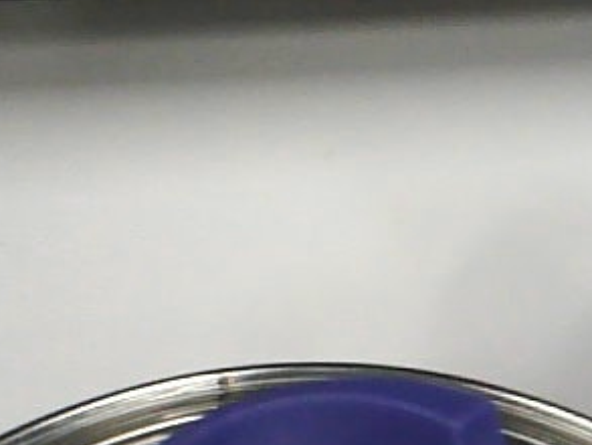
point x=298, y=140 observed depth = 38.1 cm
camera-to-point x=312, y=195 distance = 39.0 cm
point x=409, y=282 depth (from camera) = 41.0 cm
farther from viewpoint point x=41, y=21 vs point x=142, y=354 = Point x=142, y=354
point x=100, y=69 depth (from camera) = 36.3 cm
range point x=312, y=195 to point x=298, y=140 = 2.3 cm
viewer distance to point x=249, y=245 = 39.5 cm
